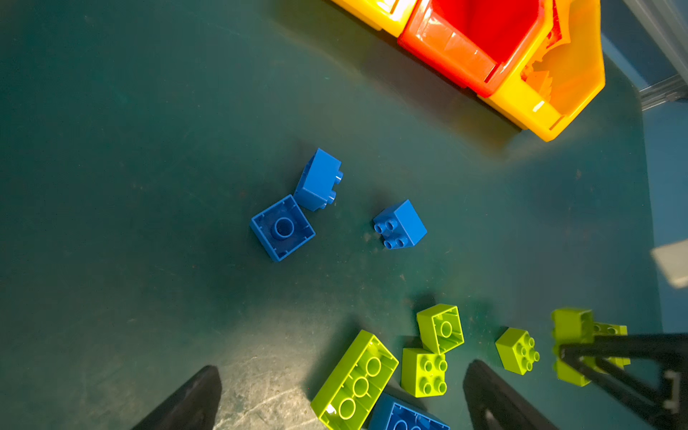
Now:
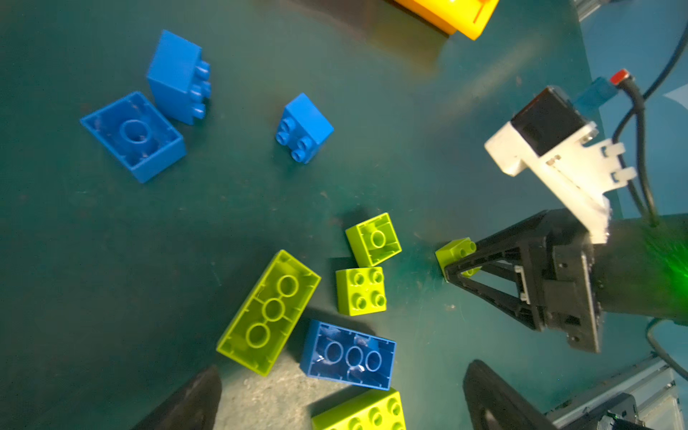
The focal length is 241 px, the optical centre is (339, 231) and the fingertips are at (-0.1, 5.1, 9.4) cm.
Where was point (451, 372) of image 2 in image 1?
out of view
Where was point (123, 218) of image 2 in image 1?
[256, 289]
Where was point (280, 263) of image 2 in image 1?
[370, 346]
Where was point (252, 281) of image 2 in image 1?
[339, 352]
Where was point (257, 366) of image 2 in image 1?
out of view
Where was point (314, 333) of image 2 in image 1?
[388, 411]
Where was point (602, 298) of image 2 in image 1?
out of view
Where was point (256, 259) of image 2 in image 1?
[344, 331]
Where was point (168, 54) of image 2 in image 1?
[318, 169]
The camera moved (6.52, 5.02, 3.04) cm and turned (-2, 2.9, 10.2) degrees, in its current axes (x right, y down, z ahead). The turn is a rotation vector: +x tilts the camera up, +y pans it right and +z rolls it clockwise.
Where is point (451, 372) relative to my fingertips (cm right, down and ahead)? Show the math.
Same point in image 1: out of view, so can't triangulate
Depth ≈ 22.7 cm
Right of the camera ≈ 10.6 cm
Down from the camera ≈ 12.3 cm
Offset = (right, down, depth) - fingertips = (10.6, 12.3, 22.7) - (-0.1, 5.1, 9.4) = (10.7, 7.2, 13.3) cm
Would closing now pinch that exact spot? no
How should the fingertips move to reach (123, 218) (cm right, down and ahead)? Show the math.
Same point in image 1: (256, 289)
Lens distortion: small
With the camera's turn undone = (256, 289) rotated by (2, -2.9, -10.2) degrees = (254, 296)
Parallax in x = 254 - 123 = 131 px
Pixels from centre = 254 - 339 = -85 px
Depth = (focal length * move right - pixels from centre * move ahead) / parallax = (241 * 6.52 - (-85) * 3.04) / 131 = (1571.32 - (-258.4)) / 131 = 1829.72 / 131 = 14.0 cm
Right of the camera = (x - centre x) * depth / focal length = (123 - 339) * 14.0 / 241 = -12.5 cm
Down from the camera = (y - centre y) * depth / focal length = (218 - 231) * 14.0 / 241 = -0.8 cm
Offset = (right, down, depth) - fingertips = (-12.5, -0.8, 14.0) - (-0.1, 5.1, 9.4) = (-12.4, -5.9, 4.6) cm
Would closing now pinch that exact spot? no
